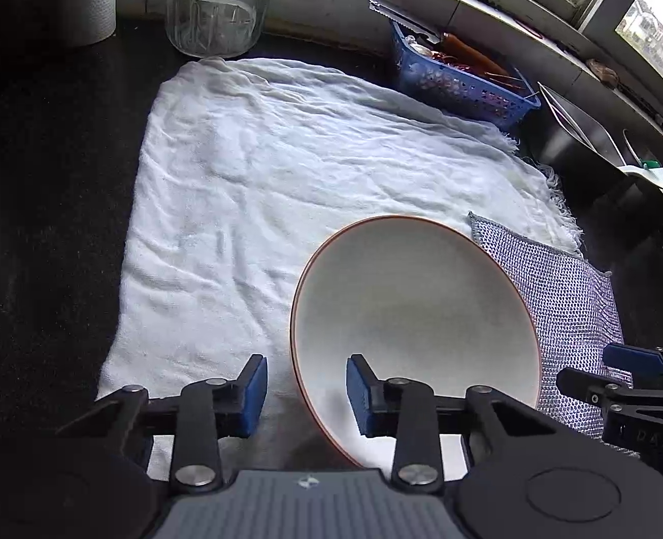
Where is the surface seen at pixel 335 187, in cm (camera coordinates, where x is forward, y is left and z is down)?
(24.4, -0.3, -5.4)

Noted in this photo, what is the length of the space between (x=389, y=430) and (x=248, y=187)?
17.2 cm

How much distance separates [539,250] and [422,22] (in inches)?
10.38

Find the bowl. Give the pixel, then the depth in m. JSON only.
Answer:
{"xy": [411, 310], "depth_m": 0.174}

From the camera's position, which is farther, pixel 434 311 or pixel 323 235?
pixel 323 235

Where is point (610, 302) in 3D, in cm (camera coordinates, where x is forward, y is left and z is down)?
(28.8, -26.6, 3.0)

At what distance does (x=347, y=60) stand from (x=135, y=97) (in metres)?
0.214

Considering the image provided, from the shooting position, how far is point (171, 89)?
0.803ft

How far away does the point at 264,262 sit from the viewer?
0.203 meters

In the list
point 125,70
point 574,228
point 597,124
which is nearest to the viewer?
point 125,70

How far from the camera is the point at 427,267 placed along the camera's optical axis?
172mm

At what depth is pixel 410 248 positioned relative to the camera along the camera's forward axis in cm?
16.8

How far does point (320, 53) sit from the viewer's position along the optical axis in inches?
13.31

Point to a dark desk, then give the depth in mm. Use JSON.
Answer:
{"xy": [4, 239], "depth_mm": 157}

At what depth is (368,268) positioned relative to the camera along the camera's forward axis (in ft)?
0.534

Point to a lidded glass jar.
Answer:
(217,10)

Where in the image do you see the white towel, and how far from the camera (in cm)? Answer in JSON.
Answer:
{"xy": [258, 178], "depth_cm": 22.9}

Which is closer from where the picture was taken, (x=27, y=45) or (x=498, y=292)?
(x=498, y=292)

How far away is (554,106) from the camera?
13.19 inches

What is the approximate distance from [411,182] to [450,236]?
0.111m

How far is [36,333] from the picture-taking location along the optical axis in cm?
14.3
